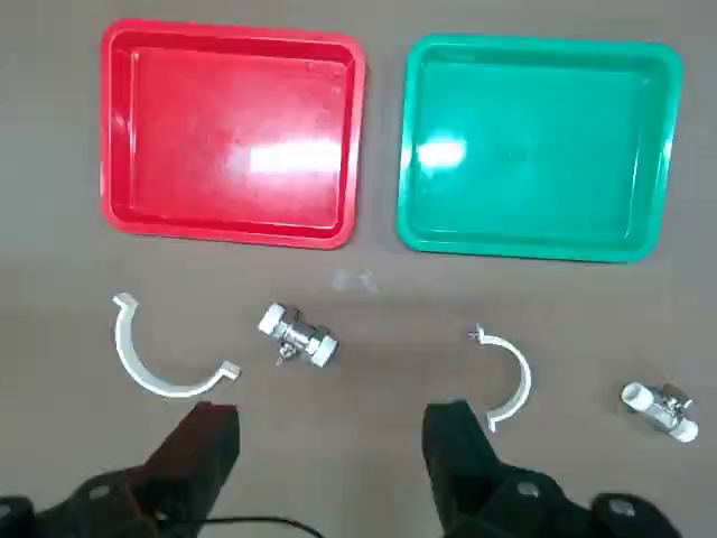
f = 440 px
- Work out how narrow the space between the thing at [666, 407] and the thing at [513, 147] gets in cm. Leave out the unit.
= 17.1
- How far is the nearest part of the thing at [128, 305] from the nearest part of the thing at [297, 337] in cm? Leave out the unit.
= 5.7
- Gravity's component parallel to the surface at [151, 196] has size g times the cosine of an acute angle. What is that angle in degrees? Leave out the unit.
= 90
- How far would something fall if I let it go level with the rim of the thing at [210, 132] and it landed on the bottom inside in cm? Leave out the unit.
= 2.4
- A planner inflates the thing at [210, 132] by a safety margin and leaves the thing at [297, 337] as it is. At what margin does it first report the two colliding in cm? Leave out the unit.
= 7.6
